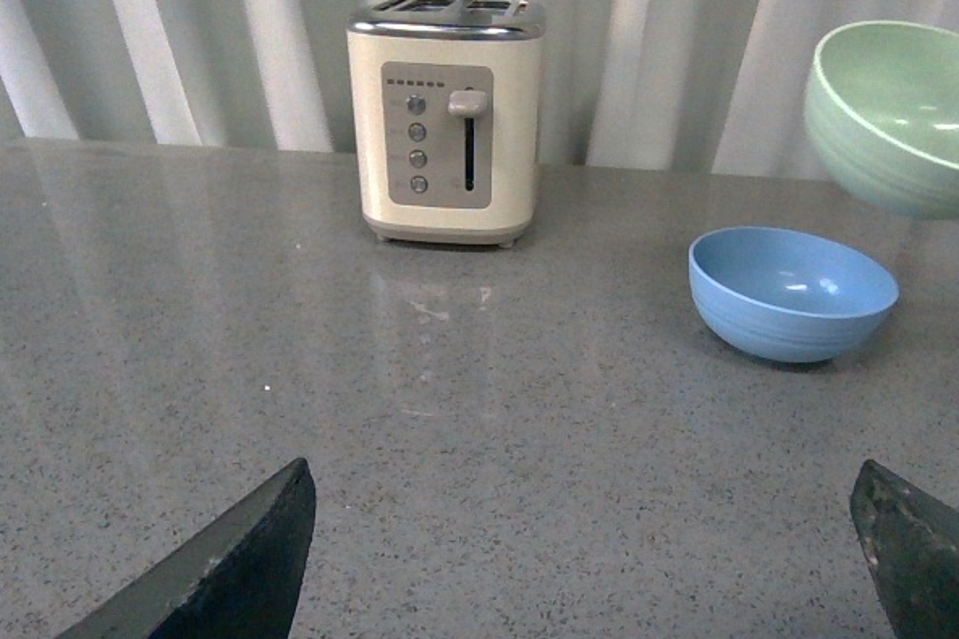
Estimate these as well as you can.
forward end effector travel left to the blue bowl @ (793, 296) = 35.3 cm
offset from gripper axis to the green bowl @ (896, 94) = 23.5 cm right and 0.5 cm up
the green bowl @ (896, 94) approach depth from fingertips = 35.8 cm
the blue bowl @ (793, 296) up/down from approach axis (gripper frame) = 13.6 cm down
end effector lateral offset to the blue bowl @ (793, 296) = 19.6 cm right
